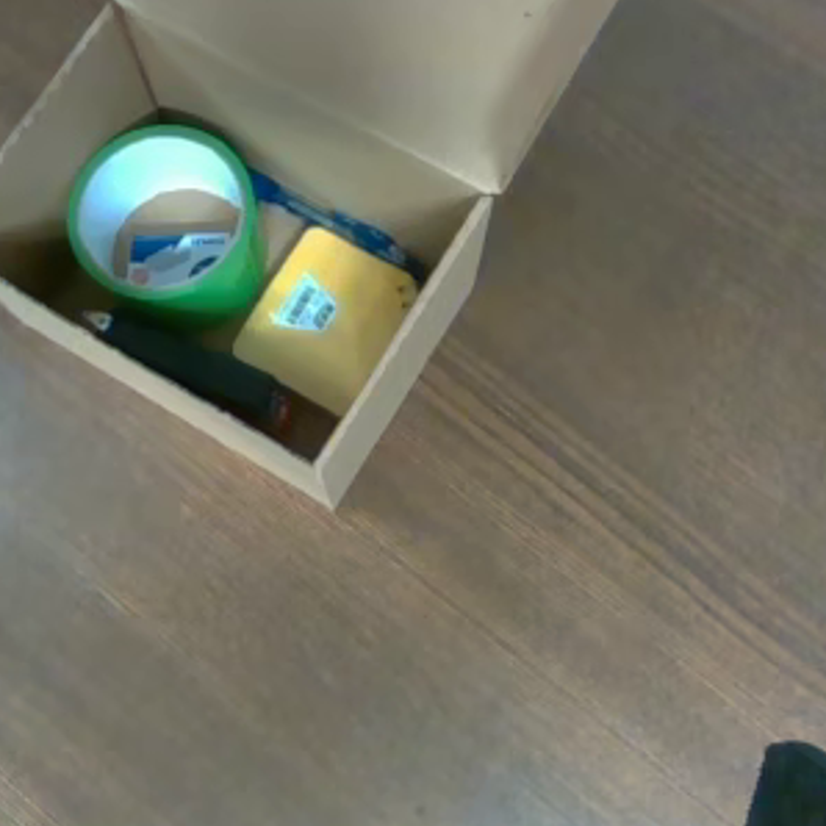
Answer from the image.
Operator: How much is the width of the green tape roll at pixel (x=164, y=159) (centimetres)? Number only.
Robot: 9.2
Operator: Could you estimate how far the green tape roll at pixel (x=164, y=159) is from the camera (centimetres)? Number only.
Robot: 44.4
